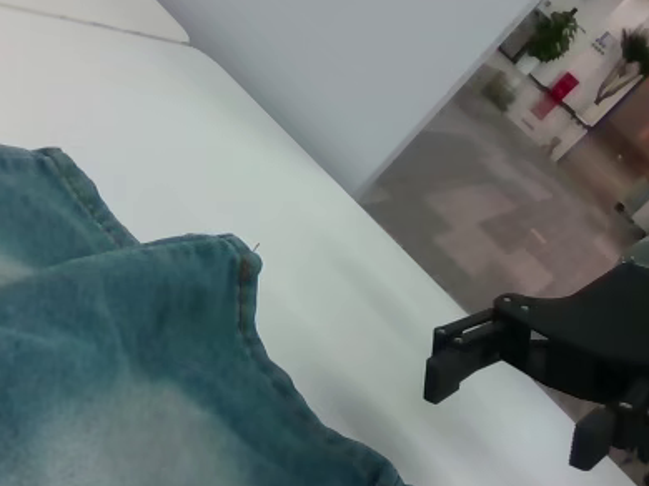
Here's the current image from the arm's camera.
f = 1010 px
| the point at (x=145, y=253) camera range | 456 mm. |
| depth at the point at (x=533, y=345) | 486 mm. |
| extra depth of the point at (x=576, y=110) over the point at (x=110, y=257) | 5680 mm. |
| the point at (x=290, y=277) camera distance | 667 mm. |
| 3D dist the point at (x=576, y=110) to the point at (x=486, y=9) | 5424 mm. |
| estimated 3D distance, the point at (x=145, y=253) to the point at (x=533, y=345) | 187 mm. |
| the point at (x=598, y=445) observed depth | 440 mm. |
